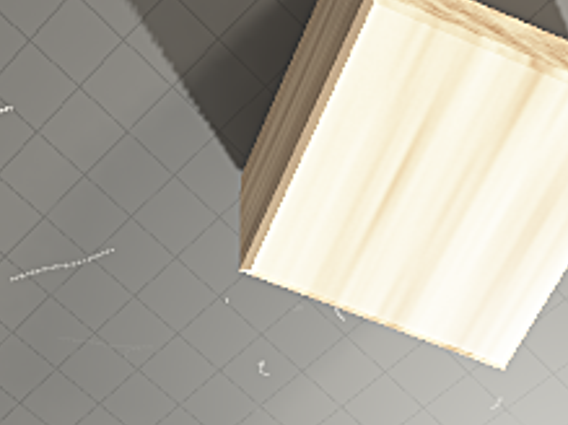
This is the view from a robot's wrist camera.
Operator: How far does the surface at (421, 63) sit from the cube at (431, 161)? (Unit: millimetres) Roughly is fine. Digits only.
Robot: 16
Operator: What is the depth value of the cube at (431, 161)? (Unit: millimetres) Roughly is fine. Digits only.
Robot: 174
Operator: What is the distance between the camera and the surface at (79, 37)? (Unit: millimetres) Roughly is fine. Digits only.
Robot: 215
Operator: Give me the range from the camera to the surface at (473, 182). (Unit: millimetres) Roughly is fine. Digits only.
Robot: 175
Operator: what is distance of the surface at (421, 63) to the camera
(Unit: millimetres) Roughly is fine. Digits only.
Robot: 168
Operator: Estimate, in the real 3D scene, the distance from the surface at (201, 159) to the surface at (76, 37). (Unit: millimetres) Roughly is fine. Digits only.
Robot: 36
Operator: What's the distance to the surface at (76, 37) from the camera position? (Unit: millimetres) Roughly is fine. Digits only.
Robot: 215
